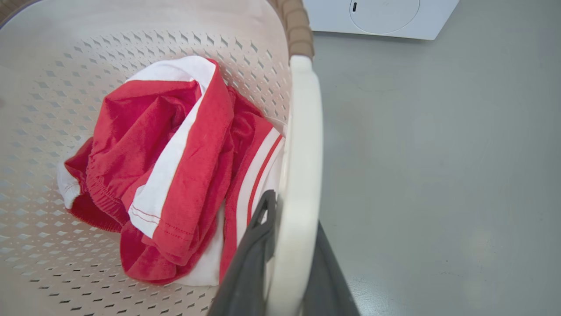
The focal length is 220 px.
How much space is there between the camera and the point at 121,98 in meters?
0.163

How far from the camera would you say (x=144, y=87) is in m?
0.165

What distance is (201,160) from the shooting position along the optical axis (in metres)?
0.143

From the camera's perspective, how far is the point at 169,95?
0.166 m

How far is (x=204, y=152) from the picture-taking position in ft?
0.471

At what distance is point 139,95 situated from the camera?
6.41 inches
